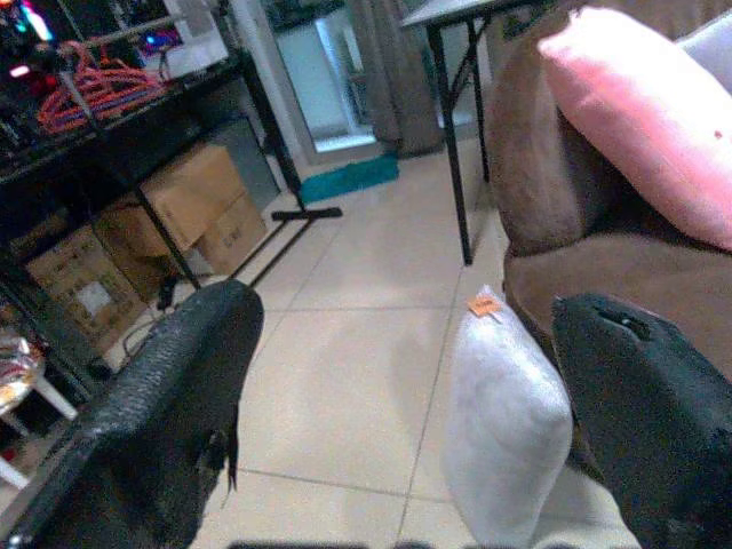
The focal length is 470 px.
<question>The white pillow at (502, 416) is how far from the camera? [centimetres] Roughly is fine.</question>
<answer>Approximately 61 cm.</answer>
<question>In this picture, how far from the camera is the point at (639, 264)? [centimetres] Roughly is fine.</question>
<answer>65 cm from the camera.</answer>
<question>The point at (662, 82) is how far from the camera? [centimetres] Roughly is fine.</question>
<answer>Close to 57 cm.</answer>
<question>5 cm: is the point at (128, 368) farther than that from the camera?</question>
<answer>Yes.</answer>
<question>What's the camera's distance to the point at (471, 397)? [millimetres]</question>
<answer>665 mm, roughly.</answer>
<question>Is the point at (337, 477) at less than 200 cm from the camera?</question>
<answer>Yes.</answer>
